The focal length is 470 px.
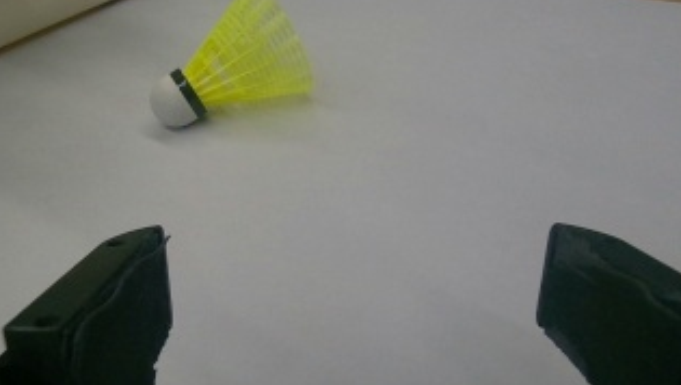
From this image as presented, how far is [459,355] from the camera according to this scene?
0.149m

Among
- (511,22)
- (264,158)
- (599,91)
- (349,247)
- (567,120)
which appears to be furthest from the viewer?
(511,22)

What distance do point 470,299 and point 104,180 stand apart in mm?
172

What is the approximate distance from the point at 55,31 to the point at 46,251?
24.4 cm

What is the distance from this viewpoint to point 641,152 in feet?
0.748

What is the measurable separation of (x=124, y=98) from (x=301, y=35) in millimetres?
126

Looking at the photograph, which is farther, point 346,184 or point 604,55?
point 604,55

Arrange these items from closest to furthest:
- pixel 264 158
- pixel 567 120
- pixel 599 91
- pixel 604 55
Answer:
pixel 264 158 → pixel 567 120 → pixel 599 91 → pixel 604 55

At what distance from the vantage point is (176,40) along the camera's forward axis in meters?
0.333

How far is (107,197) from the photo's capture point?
209 millimetres

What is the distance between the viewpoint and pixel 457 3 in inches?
14.43

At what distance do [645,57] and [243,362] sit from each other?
29.5cm

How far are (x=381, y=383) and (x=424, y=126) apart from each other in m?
0.142

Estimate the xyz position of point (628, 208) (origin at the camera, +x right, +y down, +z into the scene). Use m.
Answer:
(0.118, 0.007, 0.199)

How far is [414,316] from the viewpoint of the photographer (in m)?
0.161

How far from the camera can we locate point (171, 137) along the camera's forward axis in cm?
24.4

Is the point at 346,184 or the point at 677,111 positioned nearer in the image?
the point at 346,184

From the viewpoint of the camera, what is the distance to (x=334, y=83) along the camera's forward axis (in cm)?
28.0

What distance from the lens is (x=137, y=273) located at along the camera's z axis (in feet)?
0.248

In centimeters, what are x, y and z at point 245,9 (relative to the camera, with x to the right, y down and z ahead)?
(-4.8, -9.2, 23.9)

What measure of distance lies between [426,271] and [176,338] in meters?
0.093

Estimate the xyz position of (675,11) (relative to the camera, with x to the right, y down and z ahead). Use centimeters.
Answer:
(23.3, -12.5, 34.7)

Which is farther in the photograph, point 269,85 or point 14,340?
point 269,85
